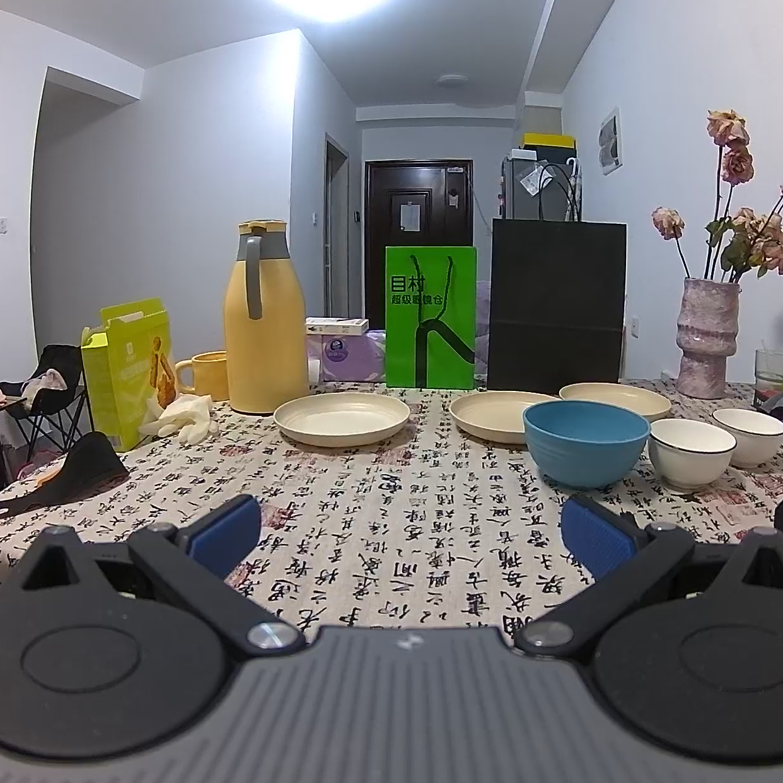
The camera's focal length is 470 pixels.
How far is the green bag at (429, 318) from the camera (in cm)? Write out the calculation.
Physical size ≈ 17.3 cm
Edges: (385, 318), (475, 318)
Size in pixels = 475 - 385 = 90 px
Distance from the camera = focal length * physical size / size in pixels = 470 * 17.3 / 90 = 90.3 cm
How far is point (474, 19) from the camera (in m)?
2.589
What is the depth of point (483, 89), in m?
4.001
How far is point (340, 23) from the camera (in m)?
2.623
